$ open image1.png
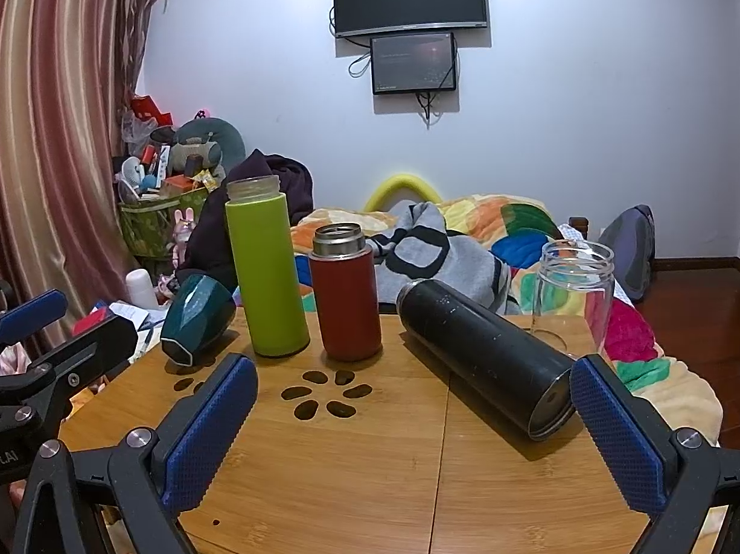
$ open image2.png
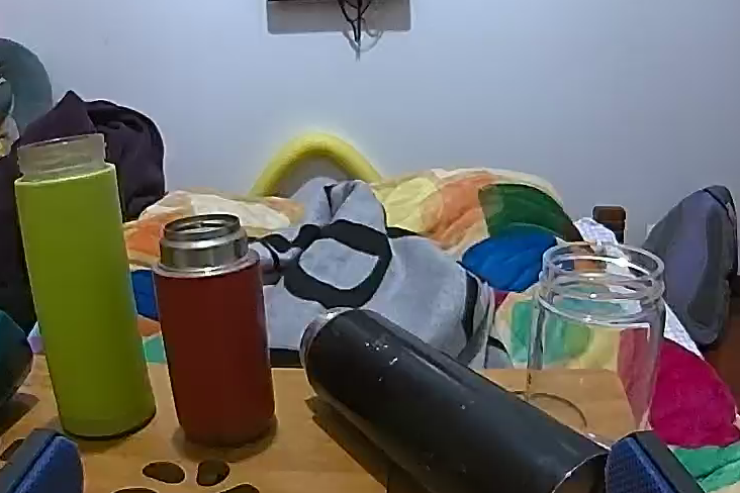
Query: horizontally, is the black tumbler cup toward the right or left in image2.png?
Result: Right
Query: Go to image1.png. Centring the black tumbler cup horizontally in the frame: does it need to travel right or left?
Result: Left
